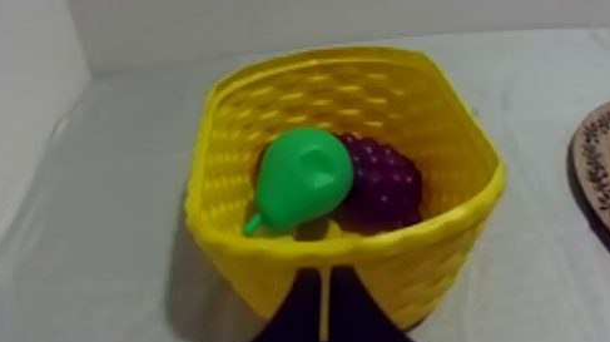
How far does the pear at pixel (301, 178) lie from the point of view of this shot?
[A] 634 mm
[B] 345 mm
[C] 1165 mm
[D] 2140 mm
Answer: [B] 345 mm
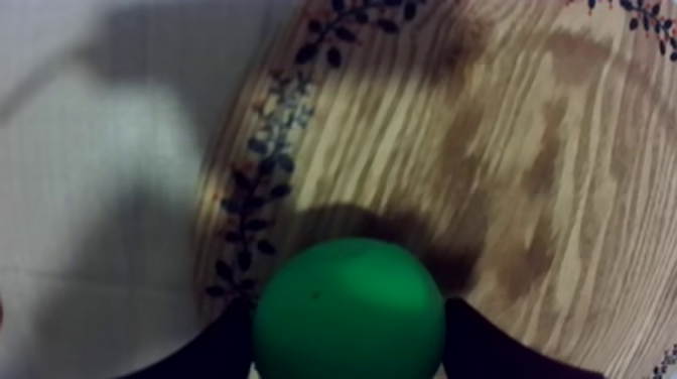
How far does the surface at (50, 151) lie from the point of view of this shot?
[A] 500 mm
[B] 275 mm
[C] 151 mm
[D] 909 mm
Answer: [C] 151 mm
